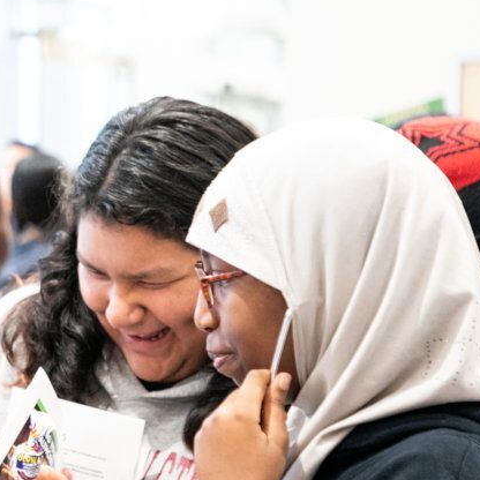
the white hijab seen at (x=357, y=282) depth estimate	168.9 centimetres.
